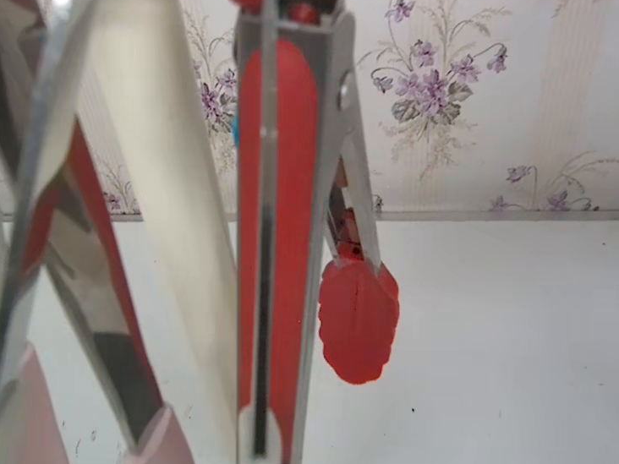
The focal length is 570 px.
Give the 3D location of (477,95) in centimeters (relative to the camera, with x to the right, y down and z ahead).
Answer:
(14.7, -11.6, 51.6)

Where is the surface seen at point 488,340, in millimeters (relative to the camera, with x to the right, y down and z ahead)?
(142, 80, 483)

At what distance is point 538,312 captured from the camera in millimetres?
496

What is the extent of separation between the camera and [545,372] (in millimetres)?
463

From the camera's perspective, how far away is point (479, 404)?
1.475 ft

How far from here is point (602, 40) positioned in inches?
18.79

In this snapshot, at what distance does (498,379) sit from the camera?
462mm

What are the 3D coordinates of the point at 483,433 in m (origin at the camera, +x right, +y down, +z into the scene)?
(0.123, 0.135, 0.436)

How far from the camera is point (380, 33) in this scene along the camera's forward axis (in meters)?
0.481

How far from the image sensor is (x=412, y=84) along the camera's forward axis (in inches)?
20.17

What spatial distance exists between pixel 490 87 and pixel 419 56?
7.1 cm

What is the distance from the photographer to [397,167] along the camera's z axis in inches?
22.58

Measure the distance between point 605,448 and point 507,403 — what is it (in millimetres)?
65

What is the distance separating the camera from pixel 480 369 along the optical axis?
0.468 meters
